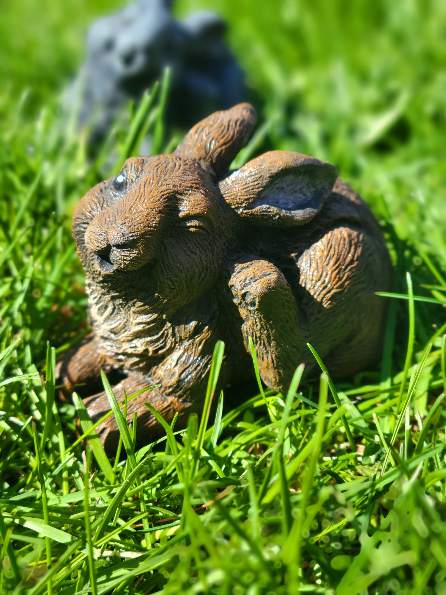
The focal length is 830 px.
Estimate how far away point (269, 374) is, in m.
0.321
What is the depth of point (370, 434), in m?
0.320
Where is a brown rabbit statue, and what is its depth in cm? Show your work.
Pixel: (222, 272)
Edges: (57, 368), (371, 215)
Size in the image = sqrt((371 - 57)^2 + (368 - 215)^2) = 349 px
Actual size ≈ 13.5 cm
Distance = focal length * actual size / size in the image = 830 * 13.5 / 349 = 32.1 cm
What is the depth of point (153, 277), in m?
0.309
